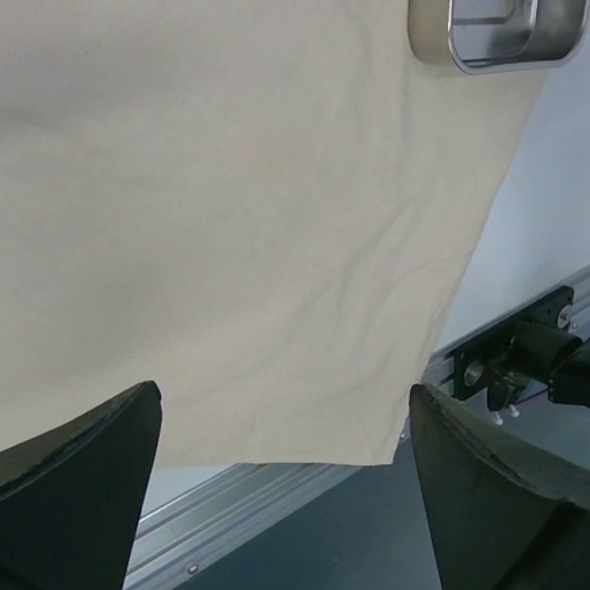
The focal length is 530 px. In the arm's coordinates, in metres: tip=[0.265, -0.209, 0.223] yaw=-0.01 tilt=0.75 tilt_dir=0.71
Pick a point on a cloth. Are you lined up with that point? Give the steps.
Cloth: at (223, 202)
Going straight down, the gripper lands at: (97, 240)
Offset right in the image ≈ 0.082 m
Offset up in the image ≈ 0.013 m
Image right, in the arm's axes = (cos(yaw), sin(yaw)) = (cos(-0.01), sin(-0.01)) = (1.000, -0.010)
Image up, in the arm's axes = (-sin(yaw), cos(yaw)) = (0.010, 1.000)
Move = offset right · image right + offset up · image up = 0.082 · (1.000, -0.010) + 0.013 · (0.010, 1.000) = (0.082, 0.012) m
Target = tip + move = (0.265, -0.209) + (0.082, 0.012) = (0.347, -0.197) m
Length of the move = √(0.082² + 0.012²) = 0.083 m
Lined up (within 0.02 m)? 0.083 ≥ 0.02, so no
